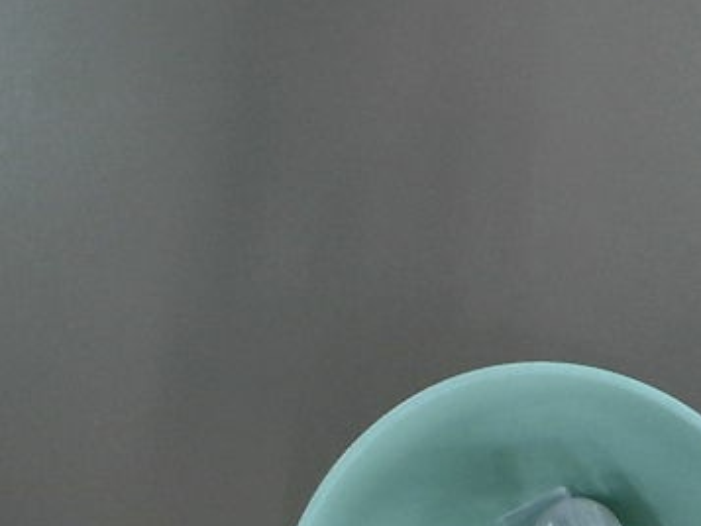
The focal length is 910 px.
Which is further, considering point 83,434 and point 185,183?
point 185,183

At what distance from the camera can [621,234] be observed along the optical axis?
0.299 m

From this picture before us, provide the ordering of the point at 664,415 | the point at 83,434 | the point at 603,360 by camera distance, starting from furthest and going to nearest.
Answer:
the point at 83,434 > the point at 603,360 > the point at 664,415

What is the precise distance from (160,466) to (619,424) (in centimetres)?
16.4

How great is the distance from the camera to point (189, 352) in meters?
0.336

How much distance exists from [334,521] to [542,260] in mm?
116

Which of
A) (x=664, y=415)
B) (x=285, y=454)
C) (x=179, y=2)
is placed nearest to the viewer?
(x=664, y=415)

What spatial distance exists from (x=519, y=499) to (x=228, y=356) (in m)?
0.119

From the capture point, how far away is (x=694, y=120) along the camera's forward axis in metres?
0.305

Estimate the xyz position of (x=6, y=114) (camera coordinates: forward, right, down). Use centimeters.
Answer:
(40.6, -14.7, -6.4)

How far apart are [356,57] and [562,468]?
0.601 ft

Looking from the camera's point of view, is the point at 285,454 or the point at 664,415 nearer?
the point at 664,415

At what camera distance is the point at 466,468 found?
0.846 feet

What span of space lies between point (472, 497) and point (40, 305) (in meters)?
0.191

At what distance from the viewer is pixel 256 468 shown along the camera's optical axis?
31.2 cm

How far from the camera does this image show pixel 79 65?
0.403 m

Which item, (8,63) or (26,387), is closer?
(26,387)

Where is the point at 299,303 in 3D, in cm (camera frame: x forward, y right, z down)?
(32.8, -1.8, 1.4)

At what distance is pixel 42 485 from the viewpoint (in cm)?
33.5

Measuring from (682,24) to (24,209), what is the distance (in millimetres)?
269

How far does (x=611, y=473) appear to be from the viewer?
0.249 metres

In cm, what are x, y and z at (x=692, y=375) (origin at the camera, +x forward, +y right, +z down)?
(27.6, 10.7, 3.5)

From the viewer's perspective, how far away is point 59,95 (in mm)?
401
